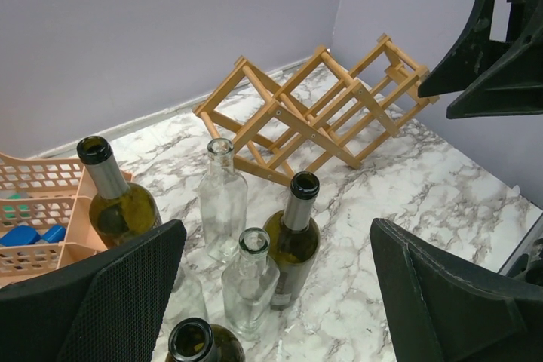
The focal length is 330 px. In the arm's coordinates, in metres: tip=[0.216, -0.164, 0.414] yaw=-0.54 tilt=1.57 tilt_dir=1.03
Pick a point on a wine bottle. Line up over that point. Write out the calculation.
Wine bottle: pixel (201, 342)
Going straight down, the gripper lands: below the picture
Gap right in the picture ≈ -0.039 m
Gap up in the picture ≈ -0.021 m (measured parallel to the ground, though from here the point appears above the landing spot)
Picture right, in the arm's axes = (cos(yaw), sin(yaw)) = (cos(-0.54), sin(-0.54)) = (0.858, -0.514)
Picture up, in the arm's axes = (-sin(yaw), cos(yaw)) = (0.514, 0.858)
Move = gap right × picture right + gap up × picture up = -0.039 × (0.858, -0.514) + (-0.021) × (0.514, 0.858) = (-0.044, 0.002) m
New position = tip + move = (0.216, -0.164) + (-0.044, 0.002) = (0.172, -0.162) m
Distance to move = √((-0.044)² + 0.002²) = 0.044 m
Lined up to begin with (within 0.02 m)? 0.044 ≥ 0.02, so no
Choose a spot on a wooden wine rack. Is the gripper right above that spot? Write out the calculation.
Wooden wine rack: pixel (312, 126)
Going straight down, the gripper lands: below the picture
Gap right in the picture ≈ 0.076 m
Gap up in the picture ≈ 0.343 m
Picture right, in the arm's axes = (cos(yaw), sin(yaw)) = (cos(-0.54), sin(-0.54)) = (0.858, -0.514)
Picture up, in the arm's axes = (-sin(yaw), cos(yaw)) = (0.514, 0.858)
Move = gap right × picture right + gap up × picture up = 0.076 × (0.858, -0.514) + 0.343 × (0.514, 0.858) = (0.242, 0.255) m
New position = tip + move = (0.216, -0.164) + (0.242, 0.255) = (0.458, 0.091) m
Distance to move = √(0.242² + 0.255²) = 0.352 m
Lined up (within 0.02 m)? 0.352 ≥ 0.02, so no
